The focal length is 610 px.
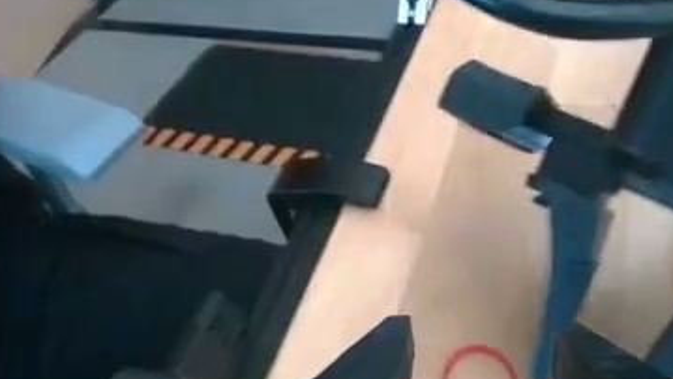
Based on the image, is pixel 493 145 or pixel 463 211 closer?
pixel 463 211

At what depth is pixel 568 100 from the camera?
1.093 feet

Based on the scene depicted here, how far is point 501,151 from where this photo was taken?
31.7 cm

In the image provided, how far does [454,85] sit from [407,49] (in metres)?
0.19

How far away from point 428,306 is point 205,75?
1.79 m

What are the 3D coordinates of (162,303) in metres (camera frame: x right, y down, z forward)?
(-0.133, 0.089, 0.490)

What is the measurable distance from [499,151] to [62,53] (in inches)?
86.99

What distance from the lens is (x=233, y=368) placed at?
0.25 metres

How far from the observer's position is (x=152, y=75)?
2.03m

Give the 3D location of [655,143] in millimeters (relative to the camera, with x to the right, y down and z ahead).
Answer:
(85, -13, 153)

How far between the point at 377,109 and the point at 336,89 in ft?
4.70

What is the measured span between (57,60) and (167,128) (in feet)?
2.18

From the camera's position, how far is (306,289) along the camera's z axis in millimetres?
281

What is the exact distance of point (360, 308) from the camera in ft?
0.88

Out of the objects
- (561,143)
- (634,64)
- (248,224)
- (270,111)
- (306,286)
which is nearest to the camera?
(561,143)

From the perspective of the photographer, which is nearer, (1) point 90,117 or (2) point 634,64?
(2) point 634,64

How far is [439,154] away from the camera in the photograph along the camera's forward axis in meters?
0.32

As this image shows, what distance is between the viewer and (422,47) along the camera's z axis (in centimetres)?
39.6

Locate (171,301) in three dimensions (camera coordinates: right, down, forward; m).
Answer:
(-0.125, 0.087, 0.487)

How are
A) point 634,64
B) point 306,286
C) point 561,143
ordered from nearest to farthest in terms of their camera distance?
1. point 561,143
2. point 306,286
3. point 634,64

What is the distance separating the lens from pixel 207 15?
2.24 meters

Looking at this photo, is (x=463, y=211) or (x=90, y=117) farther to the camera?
(x=90, y=117)

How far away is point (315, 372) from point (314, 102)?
1.53 metres
